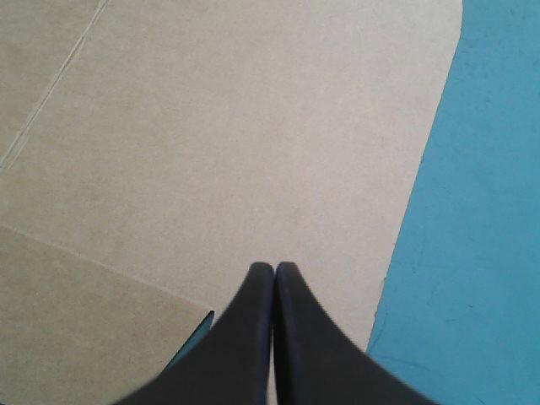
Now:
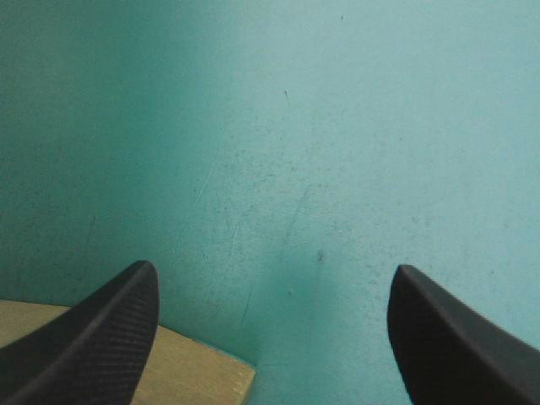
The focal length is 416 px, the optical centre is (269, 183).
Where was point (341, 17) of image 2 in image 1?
out of view
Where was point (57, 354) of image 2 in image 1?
on the gripper
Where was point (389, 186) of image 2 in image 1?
out of view
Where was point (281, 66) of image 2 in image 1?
out of view
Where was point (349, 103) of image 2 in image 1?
out of view
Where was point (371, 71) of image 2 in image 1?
out of view
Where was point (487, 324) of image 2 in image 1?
on the gripper
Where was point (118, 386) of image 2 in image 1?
on the gripper
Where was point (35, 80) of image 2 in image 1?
out of view
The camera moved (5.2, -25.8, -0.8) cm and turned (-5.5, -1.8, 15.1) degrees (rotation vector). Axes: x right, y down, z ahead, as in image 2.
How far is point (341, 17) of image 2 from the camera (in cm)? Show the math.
Same point in image 1: out of view, so can't triangulate
Depth: about 38.4 cm
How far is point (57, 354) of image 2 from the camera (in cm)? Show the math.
Same point in image 1: it moves with the camera, so can't triangulate
Depth: about 7.3 cm
